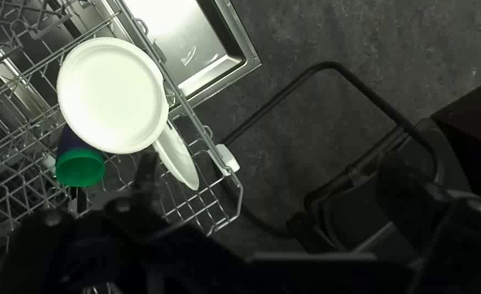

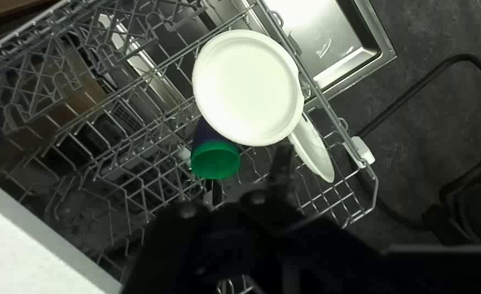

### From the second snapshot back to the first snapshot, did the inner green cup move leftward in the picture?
Yes.

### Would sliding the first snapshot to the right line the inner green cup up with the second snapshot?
Yes.

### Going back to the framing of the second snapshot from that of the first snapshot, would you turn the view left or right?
Left.

